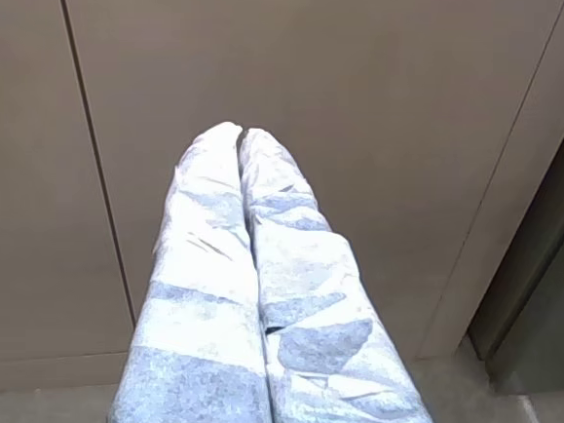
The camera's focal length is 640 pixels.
> Is the surface at (x=515, y=360) or the surface at (x=125, y=233) the nearer one?
surface at (x=125, y=233)
> Depth reading at the surface at (x=470, y=124), in centimeters?
74.8
> What's the range from the camera to the surface at (x=125, y=238), in centimeters?
81.2
> How much depth separates the surface at (x=348, y=182) from the surface at (x=462, y=359), in centimeters?
41.6
